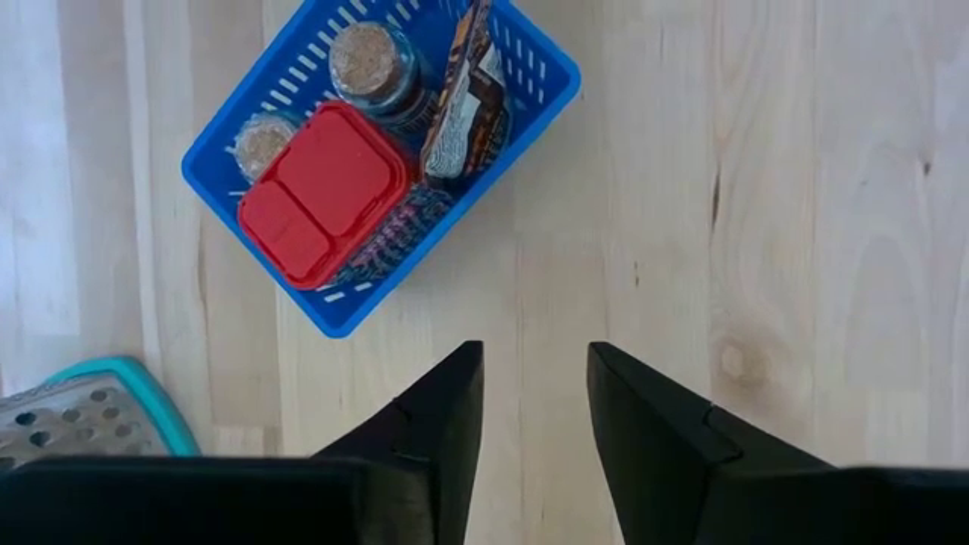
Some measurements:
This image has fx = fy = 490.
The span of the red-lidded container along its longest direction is 6.5 centimetres.
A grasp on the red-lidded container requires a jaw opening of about 4.6 centimetres.
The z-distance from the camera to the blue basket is 22.7 centimetres.
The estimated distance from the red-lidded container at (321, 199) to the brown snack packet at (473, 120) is 7.1 centimetres.
